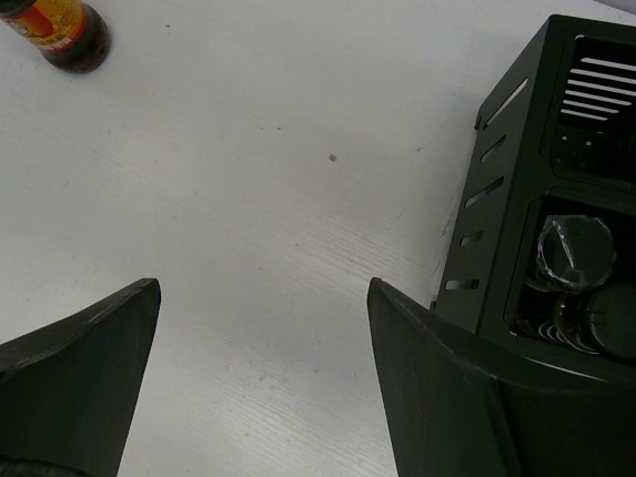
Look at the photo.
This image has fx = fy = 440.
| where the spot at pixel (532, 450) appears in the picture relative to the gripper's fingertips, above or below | below |
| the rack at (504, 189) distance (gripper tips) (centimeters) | 17 |
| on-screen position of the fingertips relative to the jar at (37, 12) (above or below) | below |
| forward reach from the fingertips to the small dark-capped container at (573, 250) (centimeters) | 6 |
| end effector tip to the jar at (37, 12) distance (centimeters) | 33 |
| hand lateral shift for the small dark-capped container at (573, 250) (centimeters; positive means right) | +16 |
